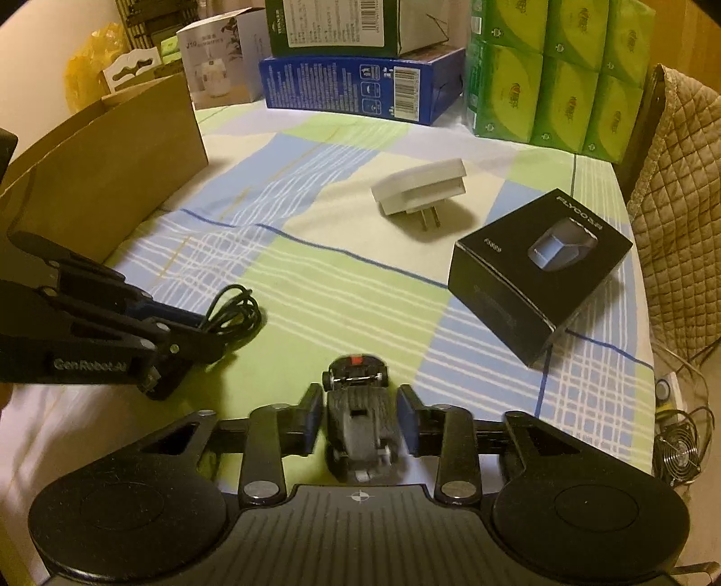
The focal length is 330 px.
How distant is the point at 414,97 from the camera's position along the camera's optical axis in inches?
14.33

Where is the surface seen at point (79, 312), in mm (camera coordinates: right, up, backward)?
(-111, 0, -99)

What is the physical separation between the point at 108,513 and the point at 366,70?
0.480 meters

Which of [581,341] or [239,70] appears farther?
[239,70]

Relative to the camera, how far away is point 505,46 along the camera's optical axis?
27.2 cm

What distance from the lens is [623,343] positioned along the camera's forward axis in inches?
7.39

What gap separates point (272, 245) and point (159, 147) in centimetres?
19.0

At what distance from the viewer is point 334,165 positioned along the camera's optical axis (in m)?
0.330

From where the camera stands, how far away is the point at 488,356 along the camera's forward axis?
0.192m

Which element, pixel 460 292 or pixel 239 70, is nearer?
pixel 460 292

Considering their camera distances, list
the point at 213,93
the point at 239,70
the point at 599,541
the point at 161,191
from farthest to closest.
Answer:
1. the point at 213,93
2. the point at 239,70
3. the point at 161,191
4. the point at 599,541

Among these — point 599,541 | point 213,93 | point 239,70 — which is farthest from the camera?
point 213,93

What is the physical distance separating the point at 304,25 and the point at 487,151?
30.4cm

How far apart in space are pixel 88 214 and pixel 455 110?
494mm

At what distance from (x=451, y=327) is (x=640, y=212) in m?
0.476

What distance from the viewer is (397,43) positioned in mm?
317

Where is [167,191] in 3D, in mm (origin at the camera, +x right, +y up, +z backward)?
(-216, 135, -318)

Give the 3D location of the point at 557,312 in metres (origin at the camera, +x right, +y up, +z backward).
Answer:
(0.105, 0.000, -0.157)

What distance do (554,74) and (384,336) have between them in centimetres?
38.4

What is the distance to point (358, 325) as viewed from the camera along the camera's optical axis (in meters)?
0.210

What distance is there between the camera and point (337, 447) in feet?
0.406

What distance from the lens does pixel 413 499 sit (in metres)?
0.056

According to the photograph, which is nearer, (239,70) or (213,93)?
(239,70)
